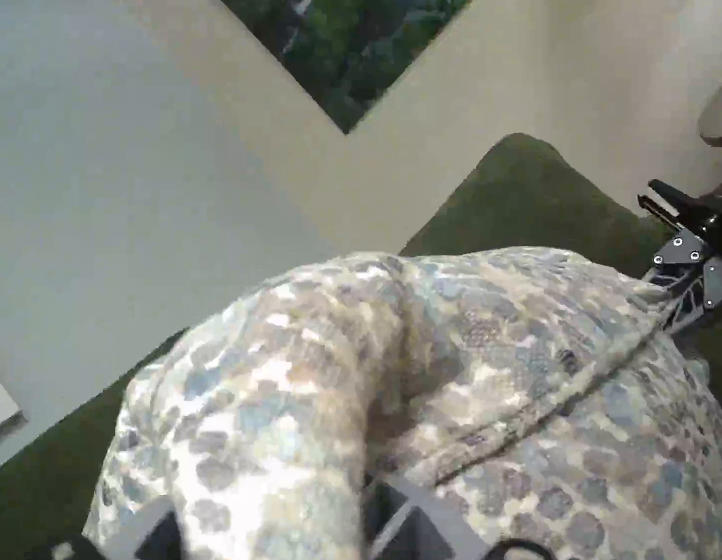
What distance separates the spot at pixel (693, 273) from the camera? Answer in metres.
0.327 m.
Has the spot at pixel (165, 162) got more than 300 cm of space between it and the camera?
No.
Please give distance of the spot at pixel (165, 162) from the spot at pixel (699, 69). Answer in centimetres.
149.4 cm.
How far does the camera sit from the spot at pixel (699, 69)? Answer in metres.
1.152 m.
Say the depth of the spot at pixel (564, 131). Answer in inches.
54.0 in.
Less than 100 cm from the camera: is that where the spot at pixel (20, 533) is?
Yes.
